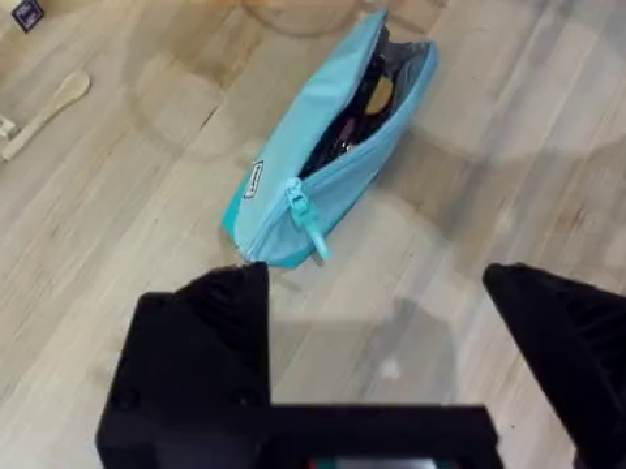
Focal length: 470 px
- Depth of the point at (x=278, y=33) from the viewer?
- Estimated at 48 centimetres.
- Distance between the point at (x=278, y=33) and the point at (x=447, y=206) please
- I'd say 24 centimetres.
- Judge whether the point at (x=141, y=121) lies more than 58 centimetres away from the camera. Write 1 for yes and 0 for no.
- 0
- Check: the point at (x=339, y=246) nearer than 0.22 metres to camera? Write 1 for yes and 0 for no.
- 0
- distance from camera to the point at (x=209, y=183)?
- Looks like 43 centimetres.
